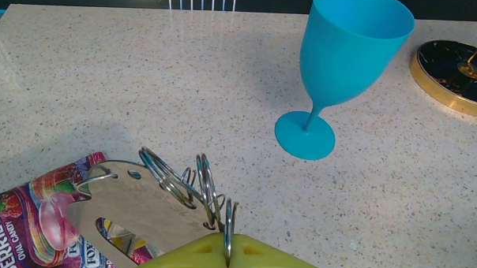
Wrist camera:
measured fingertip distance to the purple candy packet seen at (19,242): 9.2 inches.
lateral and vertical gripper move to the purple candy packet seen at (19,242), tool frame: Left: 6.7 inches, then down: 4.5 inches.
